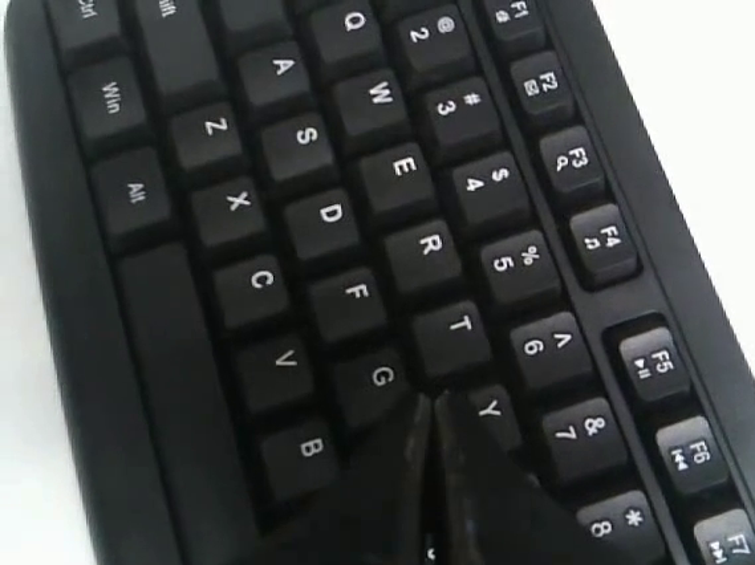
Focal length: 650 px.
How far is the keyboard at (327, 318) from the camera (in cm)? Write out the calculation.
True size ≈ 14.7 cm
Endpoints: (49, 318), (725, 318)
Size in pixels = 725 - 49 = 676 px
Distance = focal length × true size / size in pixels = 650 × 14.7 / 676 = 14.1 cm
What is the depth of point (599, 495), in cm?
12.9
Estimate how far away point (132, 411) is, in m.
0.140
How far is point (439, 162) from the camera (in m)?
0.145
